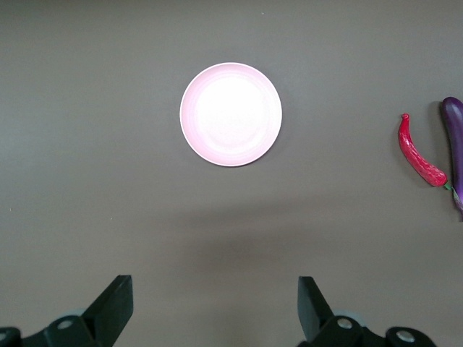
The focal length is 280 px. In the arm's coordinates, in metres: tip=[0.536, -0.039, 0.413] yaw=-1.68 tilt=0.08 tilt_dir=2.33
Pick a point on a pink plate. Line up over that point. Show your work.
Pink plate: at (230, 108)
Spot straight below the gripper: (238, 177)
Gap right in the image ≈ -0.014 m
Gap up in the image ≈ 0.138 m
Image right, in the arm's axes = (cos(yaw), sin(yaw)) = (cos(-1.68), sin(-1.68)) = (-0.109, -0.994)
Image up, in the arm's axes = (-sin(yaw), cos(yaw)) = (0.994, -0.109)
Move = gap right * image right + gap up * image up = -0.014 * (-0.109, -0.994) + 0.138 * (0.994, -0.109) = (0.139, -0.001) m
Goal = tip + move = (0.536, -0.039) + (0.139, -0.001) = (0.675, -0.040) m
Distance to move = sqrt(0.139^2 + (-0.001)^2) = 0.139 m
Already lined up (within 0.02 m)? 0.139 >= 0.02, so no
